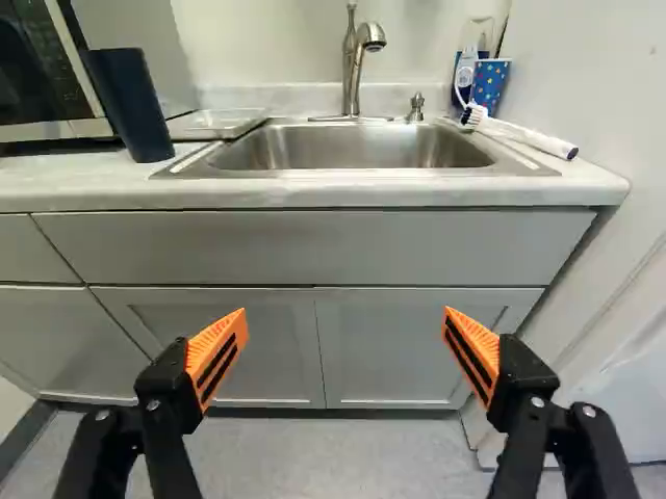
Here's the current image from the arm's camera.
For the dark cup, the width is 8.5 cm.
The depth of the cabinet fronts is 39.9 cm.
Between the sink and the brush, the one lying at greater depth is the sink.
